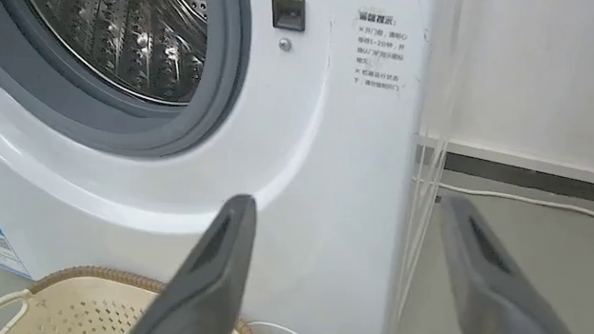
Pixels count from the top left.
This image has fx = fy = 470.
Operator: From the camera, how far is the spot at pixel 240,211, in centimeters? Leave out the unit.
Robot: 10.3
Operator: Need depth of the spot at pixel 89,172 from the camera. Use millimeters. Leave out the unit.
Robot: 519
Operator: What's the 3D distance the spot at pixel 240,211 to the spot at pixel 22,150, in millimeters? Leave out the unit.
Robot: 535
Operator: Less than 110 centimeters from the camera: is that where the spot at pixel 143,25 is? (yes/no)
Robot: Yes.
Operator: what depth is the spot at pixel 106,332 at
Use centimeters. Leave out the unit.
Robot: 62.0
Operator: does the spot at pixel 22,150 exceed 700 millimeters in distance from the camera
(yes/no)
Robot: No.
